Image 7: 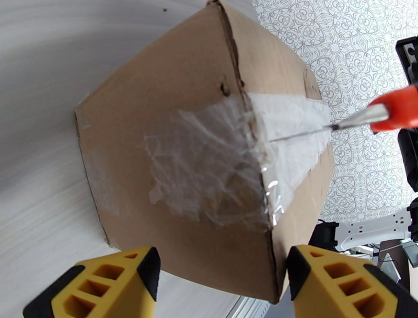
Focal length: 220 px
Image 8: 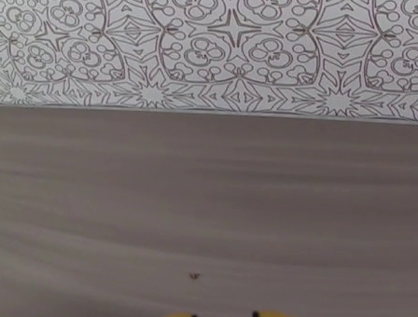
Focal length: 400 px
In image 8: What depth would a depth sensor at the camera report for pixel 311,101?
About 474 millimeters

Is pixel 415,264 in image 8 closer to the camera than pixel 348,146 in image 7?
Yes

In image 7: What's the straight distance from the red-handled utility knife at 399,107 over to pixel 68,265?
About 234 millimeters

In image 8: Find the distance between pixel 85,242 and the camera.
About 404 millimeters

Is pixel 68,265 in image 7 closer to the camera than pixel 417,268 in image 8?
Yes

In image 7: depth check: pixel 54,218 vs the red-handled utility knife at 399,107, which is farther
Pixel 54,218

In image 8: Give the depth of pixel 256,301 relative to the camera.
About 341 millimeters

